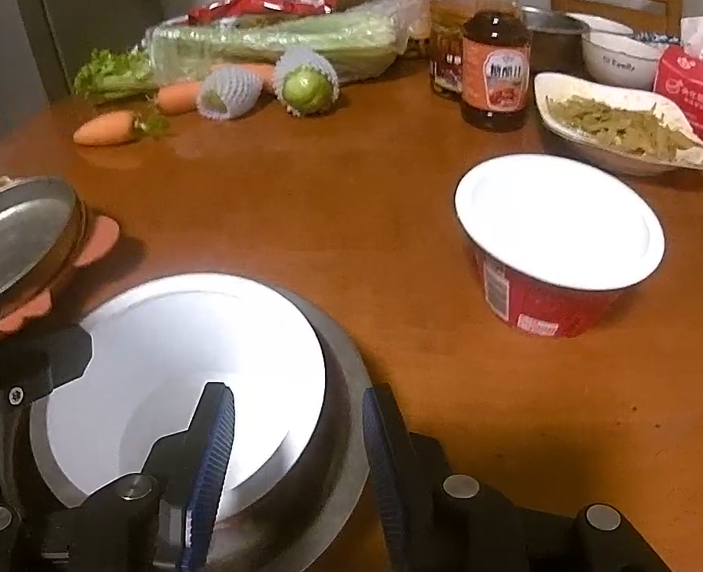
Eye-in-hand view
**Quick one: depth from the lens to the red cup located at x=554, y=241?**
25.0 cm, roughly.

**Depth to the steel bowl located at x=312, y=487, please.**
I'd estimate 13.4 cm.

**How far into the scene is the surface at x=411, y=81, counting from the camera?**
Maybe 49.3 cm.

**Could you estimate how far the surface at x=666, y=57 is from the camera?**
Maybe 37.4 cm.

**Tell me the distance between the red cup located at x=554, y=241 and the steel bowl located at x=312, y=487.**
They're about 19.1 cm apart.

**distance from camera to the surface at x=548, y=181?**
Looks like 24.9 cm.

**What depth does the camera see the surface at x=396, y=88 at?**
The surface at x=396, y=88 sits about 47.6 cm away.

